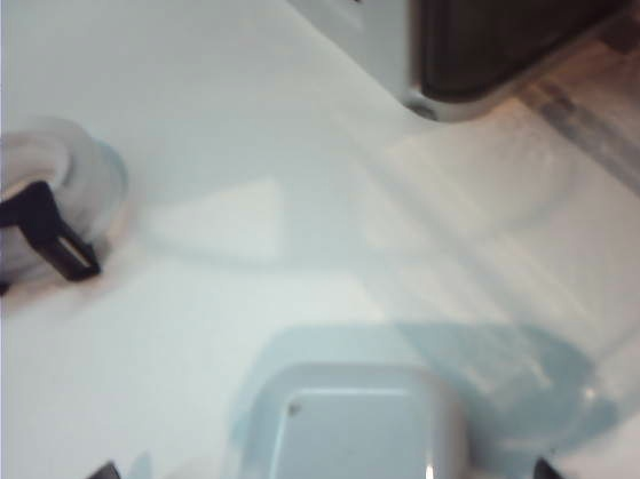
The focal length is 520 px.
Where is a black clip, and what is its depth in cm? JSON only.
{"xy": [46, 206], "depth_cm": 12.6}
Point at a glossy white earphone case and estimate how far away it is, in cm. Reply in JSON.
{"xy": [354, 456], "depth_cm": 9.1}
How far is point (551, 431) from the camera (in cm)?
11.2
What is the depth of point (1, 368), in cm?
12.5
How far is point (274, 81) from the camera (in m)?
0.169
